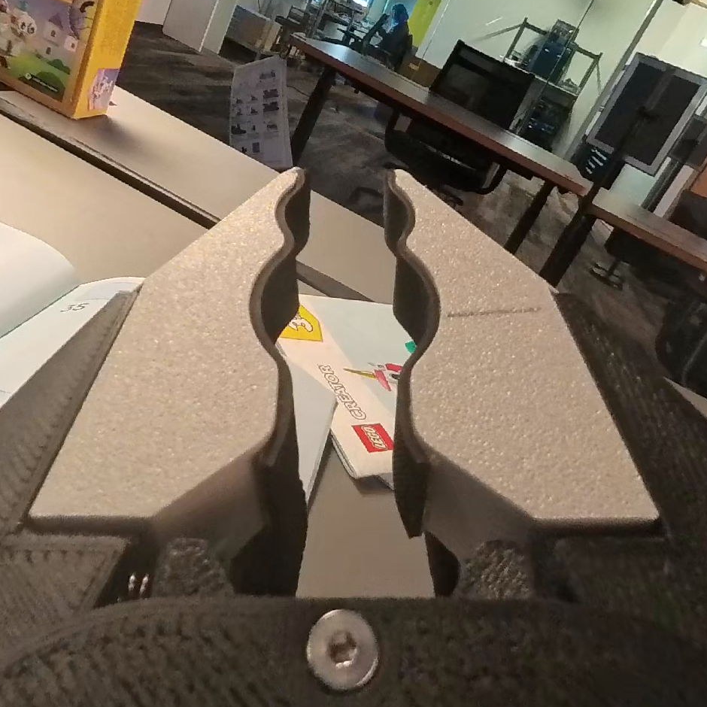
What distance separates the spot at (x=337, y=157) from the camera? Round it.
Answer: approximately 12 feet
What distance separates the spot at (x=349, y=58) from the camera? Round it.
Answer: approximately 7 feet
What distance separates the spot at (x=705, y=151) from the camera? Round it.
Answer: approximately 14 feet
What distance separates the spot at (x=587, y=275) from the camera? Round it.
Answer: approximately 14 feet
